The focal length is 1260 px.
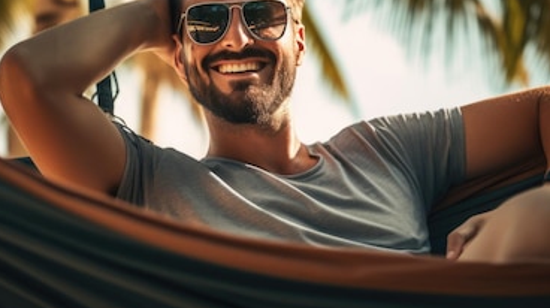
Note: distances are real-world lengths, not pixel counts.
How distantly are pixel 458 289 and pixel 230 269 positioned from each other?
31 cm

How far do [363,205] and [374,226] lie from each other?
6 centimetres

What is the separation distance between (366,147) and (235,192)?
0.35m

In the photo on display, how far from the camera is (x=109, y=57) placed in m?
2.41

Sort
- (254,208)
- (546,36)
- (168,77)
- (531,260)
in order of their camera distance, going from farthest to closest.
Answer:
(168,77) > (546,36) > (254,208) > (531,260)

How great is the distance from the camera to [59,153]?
88.7 inches

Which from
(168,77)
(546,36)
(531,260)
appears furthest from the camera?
(168,77)

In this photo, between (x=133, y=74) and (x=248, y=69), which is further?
(x=133, y=74)

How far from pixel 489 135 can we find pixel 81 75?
0.82 m

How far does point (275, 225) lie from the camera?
2.28 meters

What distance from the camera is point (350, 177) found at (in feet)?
8.19

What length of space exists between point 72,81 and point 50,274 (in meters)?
0.62

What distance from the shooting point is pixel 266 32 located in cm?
251

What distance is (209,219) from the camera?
230cm

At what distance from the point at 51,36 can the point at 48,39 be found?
0.04 ft

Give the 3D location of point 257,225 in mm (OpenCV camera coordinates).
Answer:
(-31, 128, 2288)

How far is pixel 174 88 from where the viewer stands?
10.1m

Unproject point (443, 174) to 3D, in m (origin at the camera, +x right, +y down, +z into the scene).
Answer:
(0.34, 0.04, 2.54)

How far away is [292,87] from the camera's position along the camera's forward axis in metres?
2.58

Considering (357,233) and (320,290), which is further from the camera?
(357,233)

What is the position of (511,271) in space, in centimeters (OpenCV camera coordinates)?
(31, 16, 169)

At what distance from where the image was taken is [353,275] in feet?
5.60

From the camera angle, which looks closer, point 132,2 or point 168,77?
point 132,2
